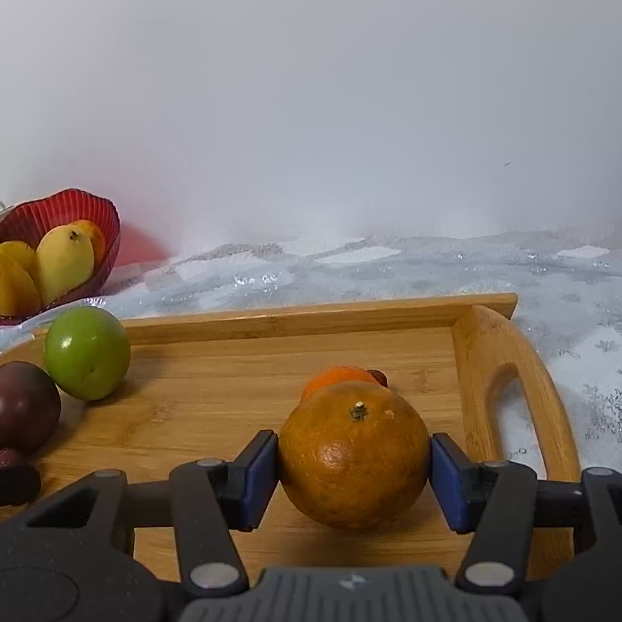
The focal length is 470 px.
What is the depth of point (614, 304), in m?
0.32
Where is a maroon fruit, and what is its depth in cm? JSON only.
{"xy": [14, 407], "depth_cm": 21.0}
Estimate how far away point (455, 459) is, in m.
0.12
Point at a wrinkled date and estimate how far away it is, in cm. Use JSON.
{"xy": [7, 459], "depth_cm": 18.9}
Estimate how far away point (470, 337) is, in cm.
26.0
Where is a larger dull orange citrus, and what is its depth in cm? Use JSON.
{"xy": [354, 460], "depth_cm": 12.3}
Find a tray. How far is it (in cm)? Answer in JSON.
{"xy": [234, 404], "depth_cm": 25.2}
